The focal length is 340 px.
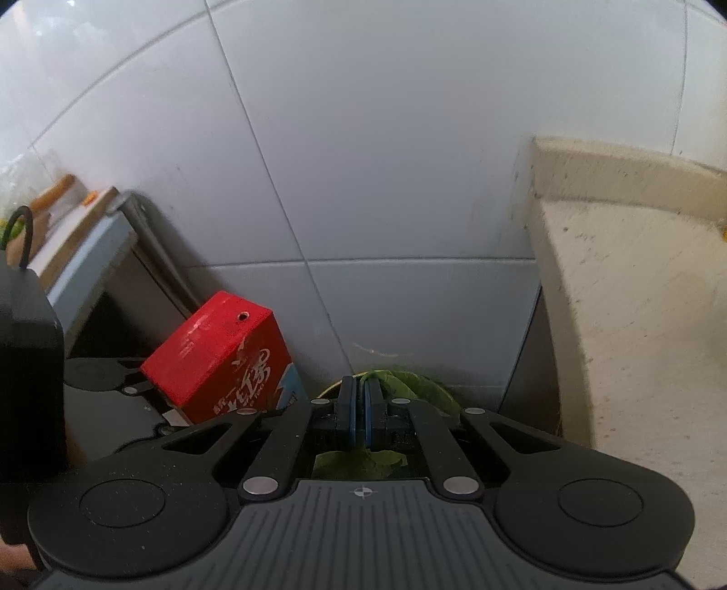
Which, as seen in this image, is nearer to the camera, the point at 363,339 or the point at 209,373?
the point at 209,373

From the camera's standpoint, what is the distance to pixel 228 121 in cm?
21.2

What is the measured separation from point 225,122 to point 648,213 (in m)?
0.319

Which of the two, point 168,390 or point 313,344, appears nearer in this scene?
point 168,390

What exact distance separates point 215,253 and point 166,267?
0.059 m

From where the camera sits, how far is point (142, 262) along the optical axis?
30.5 centimetres

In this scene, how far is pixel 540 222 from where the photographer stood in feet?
0.656

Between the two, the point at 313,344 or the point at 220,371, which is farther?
the point at 313,344

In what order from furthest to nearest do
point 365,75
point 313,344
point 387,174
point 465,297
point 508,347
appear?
point 313,344 → point 508,347 → point 465,297 → point 387,174 → point 365,75

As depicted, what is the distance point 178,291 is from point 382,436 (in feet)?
1.107

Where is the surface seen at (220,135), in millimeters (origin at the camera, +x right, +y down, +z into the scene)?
(-111, -132, 222)

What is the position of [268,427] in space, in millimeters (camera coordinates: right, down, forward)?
(-25, 32, 84)

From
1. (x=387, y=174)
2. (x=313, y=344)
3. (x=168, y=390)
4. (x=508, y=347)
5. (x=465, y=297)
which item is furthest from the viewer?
(x=313, y=344)

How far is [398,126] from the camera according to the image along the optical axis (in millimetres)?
202

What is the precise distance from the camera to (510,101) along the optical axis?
171 mm

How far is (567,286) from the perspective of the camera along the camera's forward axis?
0.509 feet

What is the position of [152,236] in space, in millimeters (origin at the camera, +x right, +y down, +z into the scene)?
(-214, -73, 294)

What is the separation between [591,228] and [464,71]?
0.124 m

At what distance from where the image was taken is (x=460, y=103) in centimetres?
18.1

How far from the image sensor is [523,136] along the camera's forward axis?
188mm

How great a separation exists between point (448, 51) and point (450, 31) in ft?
0.044

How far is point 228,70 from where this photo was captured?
0.587 ft

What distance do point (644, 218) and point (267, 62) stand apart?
27.8 centimetres
